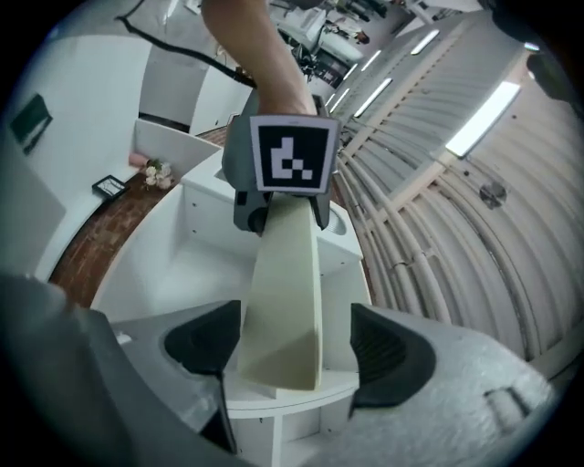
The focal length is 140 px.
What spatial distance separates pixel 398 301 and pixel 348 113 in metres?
5.850

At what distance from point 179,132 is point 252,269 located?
67.4 centimetres

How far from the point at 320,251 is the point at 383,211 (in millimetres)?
1481

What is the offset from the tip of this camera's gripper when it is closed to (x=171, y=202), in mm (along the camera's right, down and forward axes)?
(-292, -129, 162)

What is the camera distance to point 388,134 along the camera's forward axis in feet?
6.678

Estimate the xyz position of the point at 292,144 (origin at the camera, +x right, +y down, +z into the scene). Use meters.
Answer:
(-0.001, -0.059, 0.082)

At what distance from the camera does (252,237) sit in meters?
0.452

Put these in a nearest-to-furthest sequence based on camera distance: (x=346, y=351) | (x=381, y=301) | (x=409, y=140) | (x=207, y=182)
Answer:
1. (x=207, y=182)
2. (x=346, y=351)
3. (x=381, y=301)
4. (x=409, y=140)

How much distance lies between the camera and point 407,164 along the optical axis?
1.536 m

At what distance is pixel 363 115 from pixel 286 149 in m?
4.803

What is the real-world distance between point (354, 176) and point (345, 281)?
1.999 metres

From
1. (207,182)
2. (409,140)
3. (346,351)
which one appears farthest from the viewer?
(409,140)

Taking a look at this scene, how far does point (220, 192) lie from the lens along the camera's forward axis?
1.068ft

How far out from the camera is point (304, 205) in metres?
0.180

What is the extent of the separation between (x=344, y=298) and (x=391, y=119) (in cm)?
357.1

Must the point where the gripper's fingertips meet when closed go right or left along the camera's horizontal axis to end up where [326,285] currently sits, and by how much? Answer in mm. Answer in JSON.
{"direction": "right", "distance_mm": 166}

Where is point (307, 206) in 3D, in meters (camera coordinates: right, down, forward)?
(0.019, -0.034, 0.177)

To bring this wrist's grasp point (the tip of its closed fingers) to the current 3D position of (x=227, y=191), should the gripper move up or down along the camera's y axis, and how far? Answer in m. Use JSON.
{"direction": "up", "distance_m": 0.162}

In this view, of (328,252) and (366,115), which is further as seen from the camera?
(366,115)

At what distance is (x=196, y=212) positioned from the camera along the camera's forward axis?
1.225 ft

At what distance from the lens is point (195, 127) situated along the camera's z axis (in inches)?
35.10

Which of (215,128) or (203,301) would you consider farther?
(215,128)

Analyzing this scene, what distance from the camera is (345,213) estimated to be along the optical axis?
0.708 m

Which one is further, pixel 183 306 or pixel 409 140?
pixel 409 140

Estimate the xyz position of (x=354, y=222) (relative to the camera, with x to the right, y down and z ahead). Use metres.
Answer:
(0.769, -0.137, 1.645)

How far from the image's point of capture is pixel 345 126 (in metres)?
3.891

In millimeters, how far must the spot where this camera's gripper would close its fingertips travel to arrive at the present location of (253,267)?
468
